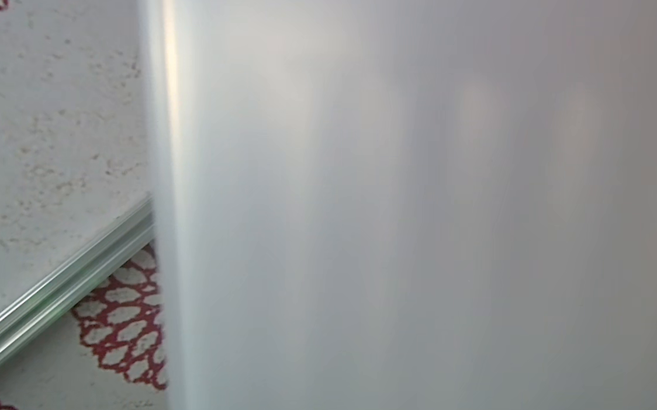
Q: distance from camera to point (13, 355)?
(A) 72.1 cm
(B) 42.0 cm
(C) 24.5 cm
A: (B)
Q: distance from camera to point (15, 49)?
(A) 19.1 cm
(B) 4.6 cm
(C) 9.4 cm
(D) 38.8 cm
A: (D)
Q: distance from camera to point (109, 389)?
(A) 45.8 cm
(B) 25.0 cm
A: (A)
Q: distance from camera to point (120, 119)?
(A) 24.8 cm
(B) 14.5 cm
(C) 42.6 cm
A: (C)
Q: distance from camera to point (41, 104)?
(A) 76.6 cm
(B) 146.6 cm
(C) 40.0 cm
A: (C)
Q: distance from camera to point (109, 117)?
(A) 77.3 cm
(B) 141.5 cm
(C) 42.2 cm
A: (C)
